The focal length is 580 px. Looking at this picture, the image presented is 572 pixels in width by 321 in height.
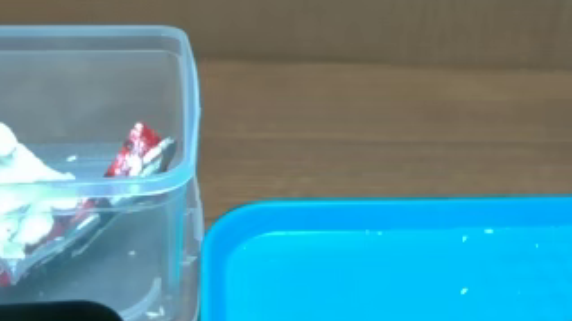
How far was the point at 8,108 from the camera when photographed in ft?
1.338

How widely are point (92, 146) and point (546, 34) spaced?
0.482 m

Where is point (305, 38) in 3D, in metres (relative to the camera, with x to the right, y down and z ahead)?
(0.020, -0.129, 0.610)

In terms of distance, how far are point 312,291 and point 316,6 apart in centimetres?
34.5

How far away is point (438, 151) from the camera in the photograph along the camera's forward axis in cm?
48.0

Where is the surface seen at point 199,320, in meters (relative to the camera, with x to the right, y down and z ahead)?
(-0.044, 0.081, 0.298)

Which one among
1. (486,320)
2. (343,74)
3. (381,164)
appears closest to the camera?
(486,320)

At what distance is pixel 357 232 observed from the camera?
0.381 metres

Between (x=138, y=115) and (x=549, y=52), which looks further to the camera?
(x=549, y=52)

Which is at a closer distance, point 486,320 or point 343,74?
point 486,320

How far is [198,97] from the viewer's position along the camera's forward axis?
0.304m

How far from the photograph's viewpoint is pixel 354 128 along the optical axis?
0.503 metres

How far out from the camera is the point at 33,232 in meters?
0.244

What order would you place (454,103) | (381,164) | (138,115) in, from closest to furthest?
(138,115)
(381,164)
(454,103)

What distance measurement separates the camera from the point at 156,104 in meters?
0.413

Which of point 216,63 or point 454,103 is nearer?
point 454,103

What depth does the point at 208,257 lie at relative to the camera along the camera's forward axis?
334 millimetres

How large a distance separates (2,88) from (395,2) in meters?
0.382

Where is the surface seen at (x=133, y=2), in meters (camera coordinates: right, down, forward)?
(-0.154, -0.159, 0.579)

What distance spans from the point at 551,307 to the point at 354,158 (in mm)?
181

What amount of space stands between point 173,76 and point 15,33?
0.353 feet

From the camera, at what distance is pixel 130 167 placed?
0.346m

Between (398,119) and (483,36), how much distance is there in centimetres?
17.4
